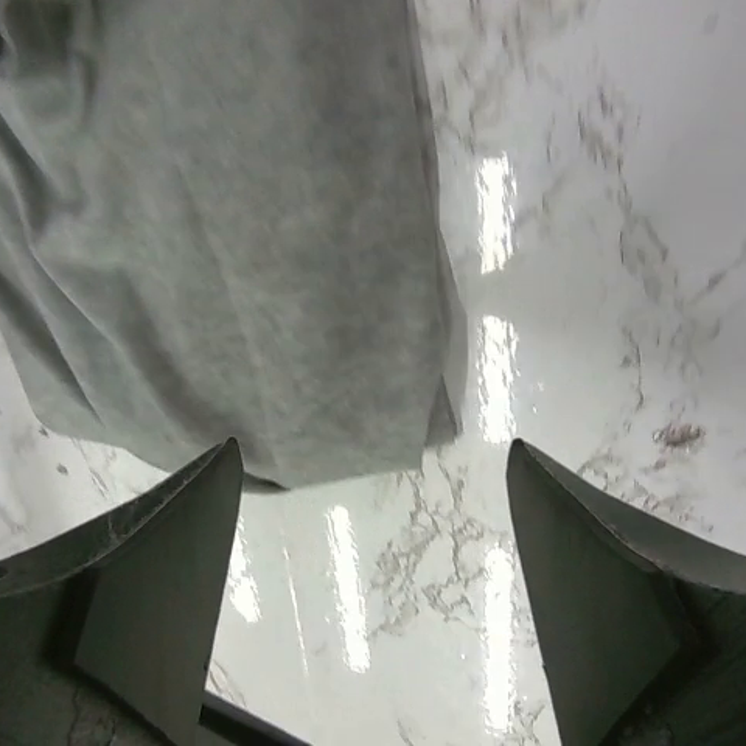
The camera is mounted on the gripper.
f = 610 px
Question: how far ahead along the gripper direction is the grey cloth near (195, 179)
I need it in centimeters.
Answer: about 8.2cm

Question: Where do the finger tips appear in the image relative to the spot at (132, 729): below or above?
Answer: above

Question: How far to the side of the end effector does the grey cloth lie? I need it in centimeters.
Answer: left 5.3cm

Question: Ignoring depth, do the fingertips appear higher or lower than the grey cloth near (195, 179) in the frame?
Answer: lower

